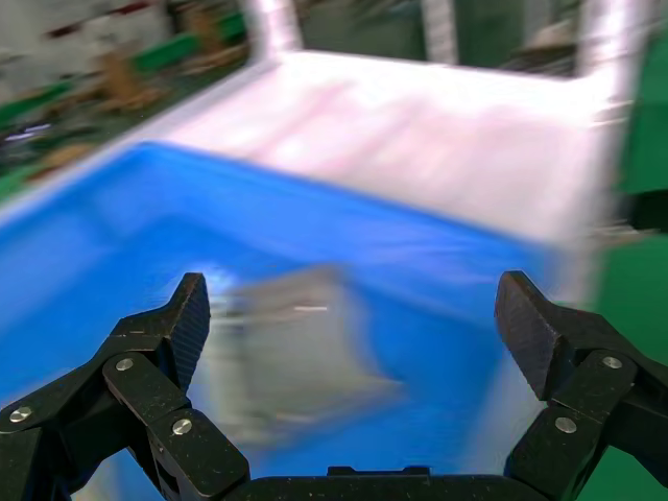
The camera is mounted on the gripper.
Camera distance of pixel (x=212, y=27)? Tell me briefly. The depth is 3.40 m.
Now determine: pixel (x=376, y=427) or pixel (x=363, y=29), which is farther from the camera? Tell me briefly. Pixel (x=363, y=29), it's more distant.
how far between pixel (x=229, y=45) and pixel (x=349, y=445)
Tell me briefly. About 3.74 m.
